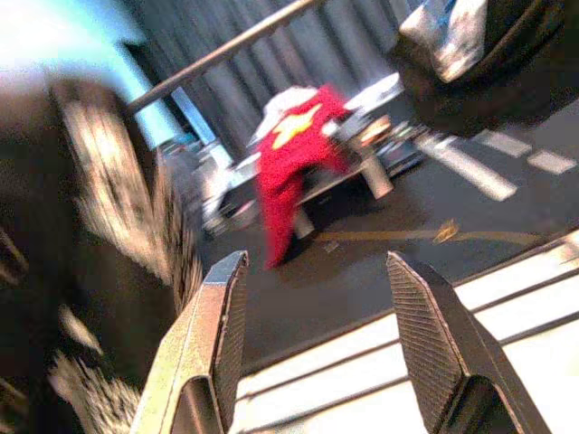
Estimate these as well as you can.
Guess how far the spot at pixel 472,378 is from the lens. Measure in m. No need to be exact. 0.07m
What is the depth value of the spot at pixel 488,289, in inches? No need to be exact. 38in
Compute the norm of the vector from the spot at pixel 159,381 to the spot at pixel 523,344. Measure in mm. 975mm
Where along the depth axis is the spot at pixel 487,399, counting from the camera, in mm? 67mm
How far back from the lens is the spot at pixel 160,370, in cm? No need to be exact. 7cm
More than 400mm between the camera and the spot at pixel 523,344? yes
